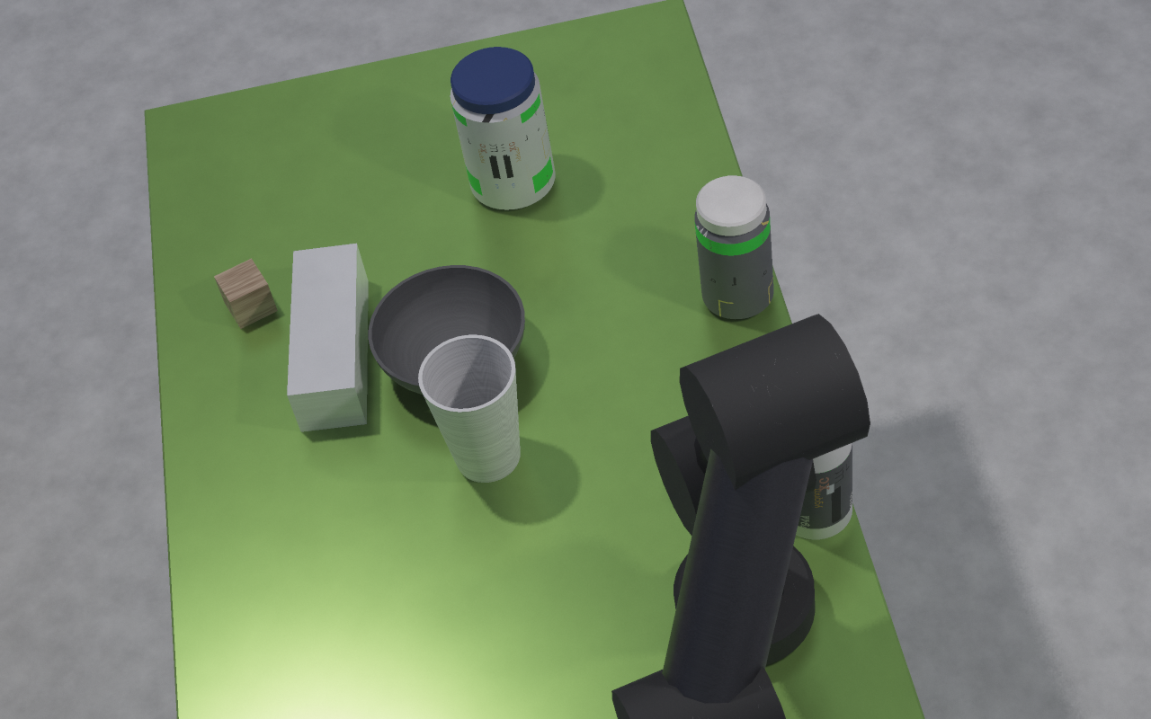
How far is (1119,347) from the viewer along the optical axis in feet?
8.248

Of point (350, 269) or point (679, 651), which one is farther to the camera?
point (350, 269)

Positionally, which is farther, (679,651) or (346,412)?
(346,412)

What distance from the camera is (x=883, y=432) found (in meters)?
2.472

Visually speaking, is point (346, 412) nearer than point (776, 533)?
No

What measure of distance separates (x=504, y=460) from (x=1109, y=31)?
5.551 feet

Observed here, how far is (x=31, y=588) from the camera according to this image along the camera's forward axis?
8.116ft

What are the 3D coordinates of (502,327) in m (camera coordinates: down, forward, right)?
(-0.027, 1.646, -0.063)

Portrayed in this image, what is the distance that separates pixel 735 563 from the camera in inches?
44.57

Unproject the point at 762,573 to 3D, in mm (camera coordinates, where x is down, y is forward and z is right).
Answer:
(127, 1135, 110)

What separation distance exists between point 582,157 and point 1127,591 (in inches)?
37.22

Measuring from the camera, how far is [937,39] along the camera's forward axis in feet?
9.569

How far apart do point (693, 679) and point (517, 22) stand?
6.698ft

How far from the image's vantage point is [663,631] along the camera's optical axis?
4.777 feet

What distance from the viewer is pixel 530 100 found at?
166.5cm

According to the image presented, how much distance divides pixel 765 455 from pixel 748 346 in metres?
0.066

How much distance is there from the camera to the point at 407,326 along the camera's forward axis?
1.657 m
